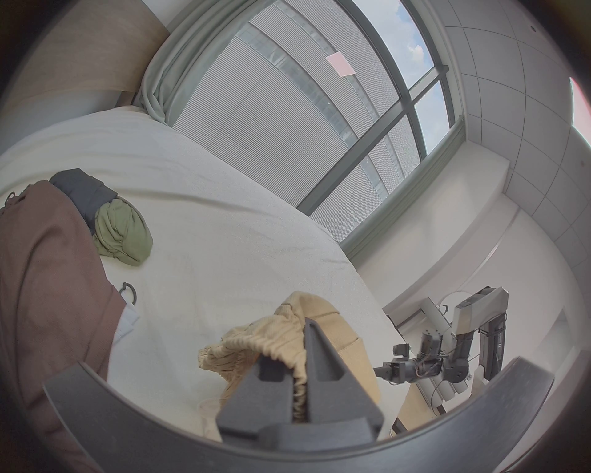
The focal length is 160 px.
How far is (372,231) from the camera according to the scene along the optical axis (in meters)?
1.881

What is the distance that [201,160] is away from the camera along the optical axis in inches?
26.72

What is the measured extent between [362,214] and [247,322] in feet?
6.080

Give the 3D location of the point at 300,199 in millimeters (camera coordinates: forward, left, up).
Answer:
(1559, -55, 375)

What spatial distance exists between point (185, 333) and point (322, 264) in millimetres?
696

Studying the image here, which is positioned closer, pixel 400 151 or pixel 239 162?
pixel 239 162

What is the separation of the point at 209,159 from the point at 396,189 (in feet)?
6.302

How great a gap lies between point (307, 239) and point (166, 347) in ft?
2.765

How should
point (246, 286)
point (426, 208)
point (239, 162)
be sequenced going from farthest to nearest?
point (426, 208) > point (239, 162) > point (246, 286)

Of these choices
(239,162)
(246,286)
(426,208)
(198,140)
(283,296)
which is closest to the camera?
(246,286)

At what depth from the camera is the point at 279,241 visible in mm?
664

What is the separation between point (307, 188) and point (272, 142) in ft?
1.843

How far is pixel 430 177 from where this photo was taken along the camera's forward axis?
165.8cm

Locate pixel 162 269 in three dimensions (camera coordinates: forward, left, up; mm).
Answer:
(233, 237, -59)

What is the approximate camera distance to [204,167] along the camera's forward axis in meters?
0.651

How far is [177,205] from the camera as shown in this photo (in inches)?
14.39

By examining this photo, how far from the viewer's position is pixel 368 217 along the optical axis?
5.920ft

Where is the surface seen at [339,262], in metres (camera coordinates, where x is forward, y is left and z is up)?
(1.074, -0.306, -0.178)

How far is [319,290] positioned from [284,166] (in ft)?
3.516

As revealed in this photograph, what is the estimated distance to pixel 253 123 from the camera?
970 millimetres

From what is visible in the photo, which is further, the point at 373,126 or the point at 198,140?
the point at 373,126

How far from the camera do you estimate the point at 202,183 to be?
21.13 inches

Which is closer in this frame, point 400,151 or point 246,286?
point 246,286
